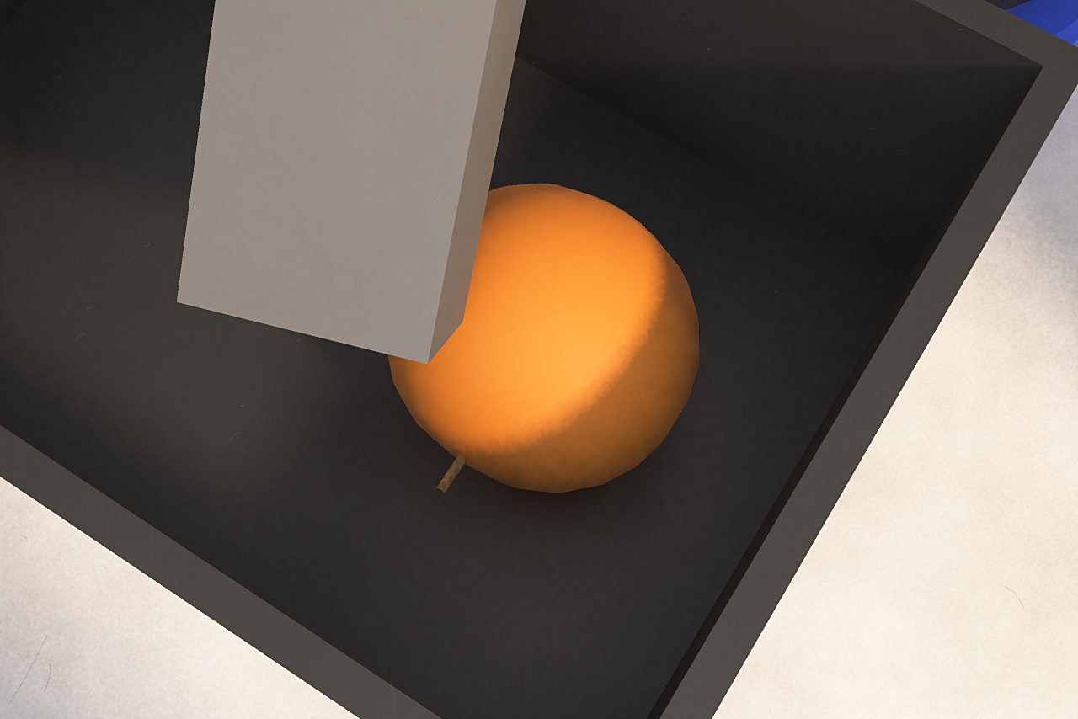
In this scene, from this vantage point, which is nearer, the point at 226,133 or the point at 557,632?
the point at 226,133

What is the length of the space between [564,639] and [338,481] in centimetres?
7.8

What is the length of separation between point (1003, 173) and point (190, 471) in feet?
0.763

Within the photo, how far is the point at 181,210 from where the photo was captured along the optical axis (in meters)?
0.415

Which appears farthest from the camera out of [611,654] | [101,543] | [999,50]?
[611,654]

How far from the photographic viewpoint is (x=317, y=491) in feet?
1.266

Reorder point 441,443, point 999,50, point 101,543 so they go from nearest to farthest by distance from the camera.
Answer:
point 101,543 → point 999,50 → point 441,443

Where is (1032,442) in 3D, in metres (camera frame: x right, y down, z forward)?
(0.142, 0.024, 0.392)

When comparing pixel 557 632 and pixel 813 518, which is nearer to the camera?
pixel 813 518

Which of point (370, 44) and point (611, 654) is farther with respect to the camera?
point (611, 654)

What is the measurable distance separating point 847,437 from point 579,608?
12.8 cm

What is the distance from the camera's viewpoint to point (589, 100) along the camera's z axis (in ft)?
1.396

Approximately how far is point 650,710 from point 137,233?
0.206 m

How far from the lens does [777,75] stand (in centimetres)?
35.6

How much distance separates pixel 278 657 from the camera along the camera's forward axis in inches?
10.07

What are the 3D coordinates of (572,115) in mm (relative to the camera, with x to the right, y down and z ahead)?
(10, -76, 424)

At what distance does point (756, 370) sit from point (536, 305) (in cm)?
10.4

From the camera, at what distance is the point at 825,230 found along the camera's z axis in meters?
0.410

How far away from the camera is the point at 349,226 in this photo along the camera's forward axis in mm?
281

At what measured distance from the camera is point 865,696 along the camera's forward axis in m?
0.369

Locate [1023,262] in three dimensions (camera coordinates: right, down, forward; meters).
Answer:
(0.146, -0.029, 0.410)

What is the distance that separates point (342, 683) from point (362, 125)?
0.359ft

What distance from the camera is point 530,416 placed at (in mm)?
321
